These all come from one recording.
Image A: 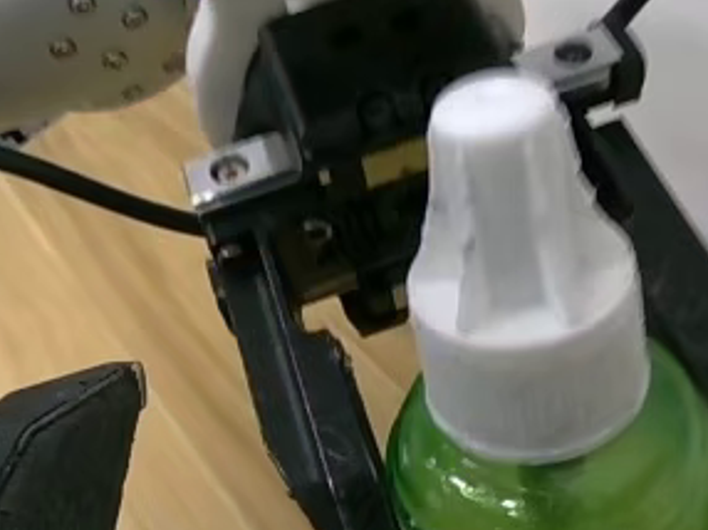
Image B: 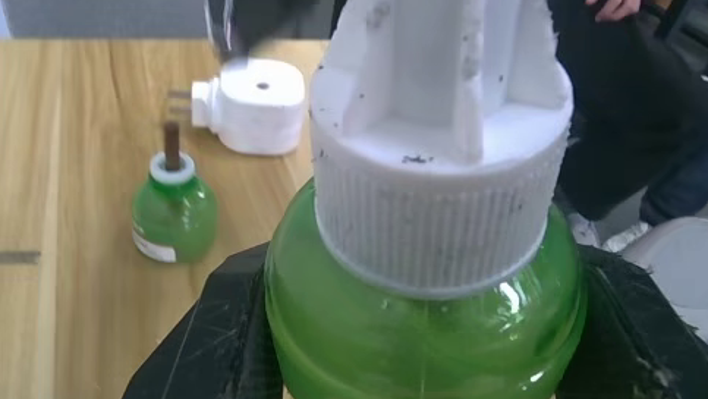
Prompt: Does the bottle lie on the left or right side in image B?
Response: left

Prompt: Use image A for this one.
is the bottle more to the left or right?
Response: right

